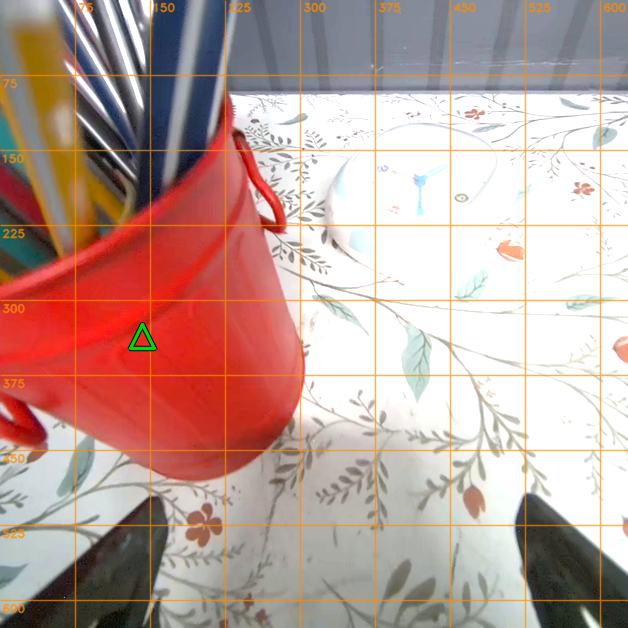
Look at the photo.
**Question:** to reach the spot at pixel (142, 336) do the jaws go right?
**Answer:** Nope

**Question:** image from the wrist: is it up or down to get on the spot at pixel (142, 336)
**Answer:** Up

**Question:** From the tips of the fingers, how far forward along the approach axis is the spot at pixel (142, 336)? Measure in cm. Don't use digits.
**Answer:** One centimetre

